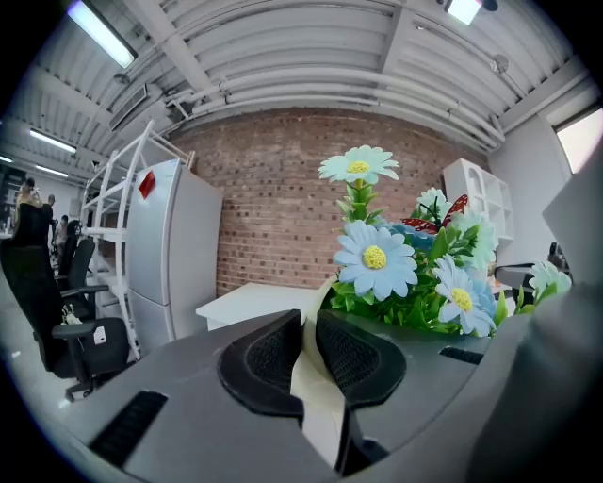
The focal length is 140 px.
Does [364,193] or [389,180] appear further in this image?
[389,180]

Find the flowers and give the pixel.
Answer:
(404, 264)

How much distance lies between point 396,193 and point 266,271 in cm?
130.7

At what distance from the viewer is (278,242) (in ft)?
3.797

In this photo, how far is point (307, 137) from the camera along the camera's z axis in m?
1.159

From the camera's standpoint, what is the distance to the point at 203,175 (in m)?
1.231

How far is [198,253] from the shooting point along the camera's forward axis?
0.898 metres

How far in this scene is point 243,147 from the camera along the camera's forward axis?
120.3cm

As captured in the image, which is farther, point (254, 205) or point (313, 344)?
point (254, 205)

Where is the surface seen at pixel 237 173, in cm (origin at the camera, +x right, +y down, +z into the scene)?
(-62.8, -64.7, 120.0)

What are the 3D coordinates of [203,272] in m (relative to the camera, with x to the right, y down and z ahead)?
(-0.782, 0.237, 0.965)

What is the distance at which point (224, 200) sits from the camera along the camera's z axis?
47.37 inches

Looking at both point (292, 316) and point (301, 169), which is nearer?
point (292, 316)

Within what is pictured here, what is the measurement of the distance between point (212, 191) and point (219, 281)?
0.803 m

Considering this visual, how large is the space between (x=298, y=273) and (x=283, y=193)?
67.2cm

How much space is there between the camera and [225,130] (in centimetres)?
123.0

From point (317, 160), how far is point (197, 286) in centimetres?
139.9

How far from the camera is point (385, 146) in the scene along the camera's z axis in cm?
110.4
